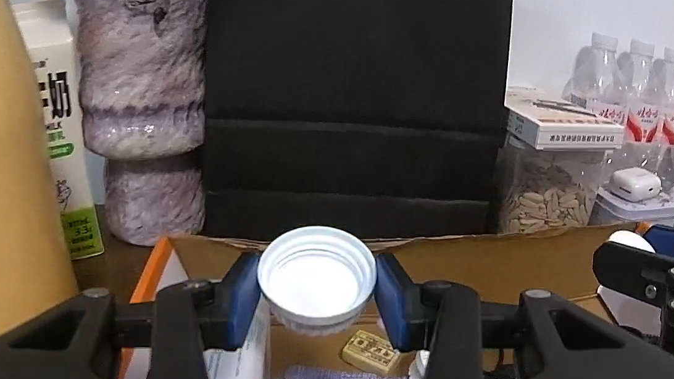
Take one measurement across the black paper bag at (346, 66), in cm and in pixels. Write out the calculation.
Physical span ≈ 25.1 cm
Edges: (205, 60), (506, 74)
Span in pixels = √((506 − 205)² + (74 − 60)²) = 301 px
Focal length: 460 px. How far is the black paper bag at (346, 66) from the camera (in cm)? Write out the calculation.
Distance from the camera = focal length × physical span / span in pixels = 460 × 25.1 / 301 = 38.4 cm
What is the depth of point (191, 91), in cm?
38.4
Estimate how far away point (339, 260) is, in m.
0.151
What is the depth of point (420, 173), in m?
0.388
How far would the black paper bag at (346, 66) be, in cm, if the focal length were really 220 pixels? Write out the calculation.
Distance from the camera = focal length × physical span / span in pixels = 220 × 25.1 / 301 = 18.3 cm
